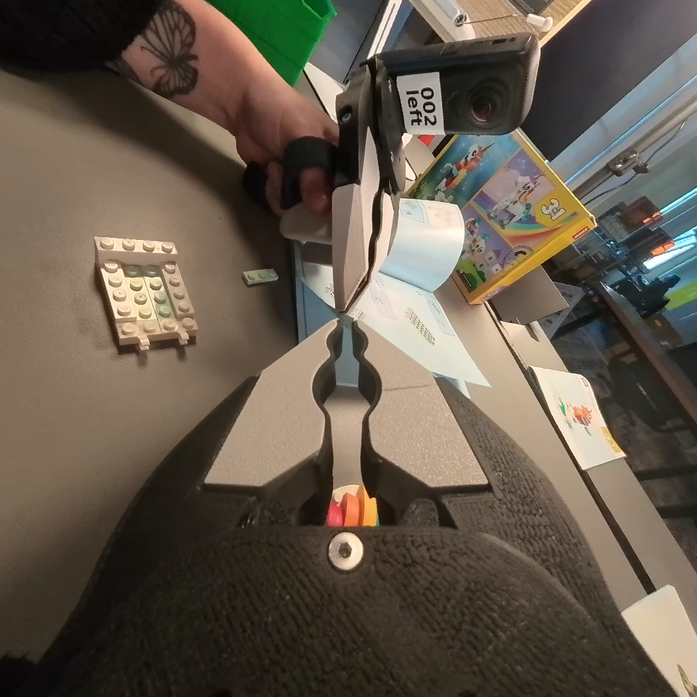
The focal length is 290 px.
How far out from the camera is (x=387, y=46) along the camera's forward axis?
1899mm

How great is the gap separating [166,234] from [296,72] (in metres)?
0.26

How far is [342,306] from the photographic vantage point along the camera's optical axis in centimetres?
15.7

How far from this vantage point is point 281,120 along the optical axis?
0.20 meters

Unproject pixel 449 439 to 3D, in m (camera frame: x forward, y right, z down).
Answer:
(0.075, 0.026, 0.023)

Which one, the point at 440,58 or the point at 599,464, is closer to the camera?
the point at 440,58

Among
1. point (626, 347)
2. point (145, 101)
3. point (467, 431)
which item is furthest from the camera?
point (626, 347)

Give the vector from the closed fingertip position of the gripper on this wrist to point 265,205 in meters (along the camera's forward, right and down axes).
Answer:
(0.079, -0.066, -0.100)

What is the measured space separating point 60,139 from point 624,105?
520.8 cm

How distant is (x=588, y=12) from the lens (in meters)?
1.20

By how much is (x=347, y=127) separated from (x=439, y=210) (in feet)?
0.59

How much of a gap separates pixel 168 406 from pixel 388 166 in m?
0.19

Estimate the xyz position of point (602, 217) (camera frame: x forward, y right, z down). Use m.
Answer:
(4.266, 3.710, -1.915)

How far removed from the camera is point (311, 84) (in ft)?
1.46

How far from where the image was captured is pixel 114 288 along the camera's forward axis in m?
0.13

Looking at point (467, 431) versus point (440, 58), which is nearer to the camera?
point (467, 431)

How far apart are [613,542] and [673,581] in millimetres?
115

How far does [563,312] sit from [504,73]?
2275mm

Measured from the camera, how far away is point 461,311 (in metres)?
0.35

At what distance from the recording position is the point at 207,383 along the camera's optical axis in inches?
5.67

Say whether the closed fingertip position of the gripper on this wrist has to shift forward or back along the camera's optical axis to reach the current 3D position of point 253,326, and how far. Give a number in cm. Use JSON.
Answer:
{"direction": "forward", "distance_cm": 2.3}

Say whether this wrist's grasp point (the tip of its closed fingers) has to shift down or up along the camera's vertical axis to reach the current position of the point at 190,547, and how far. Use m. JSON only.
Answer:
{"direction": "down", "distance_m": 0.050}

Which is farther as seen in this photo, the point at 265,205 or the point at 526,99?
the point at 265,205

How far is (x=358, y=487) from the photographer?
161mm

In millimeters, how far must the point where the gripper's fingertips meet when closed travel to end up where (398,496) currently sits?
97

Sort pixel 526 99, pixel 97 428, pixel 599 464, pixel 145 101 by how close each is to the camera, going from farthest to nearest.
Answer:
pixel 599 464 → pixel 145 101 → pixel 526 99 → pixel 97 428

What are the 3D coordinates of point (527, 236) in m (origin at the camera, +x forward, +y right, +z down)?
(0.320, 0.196, -0.122)
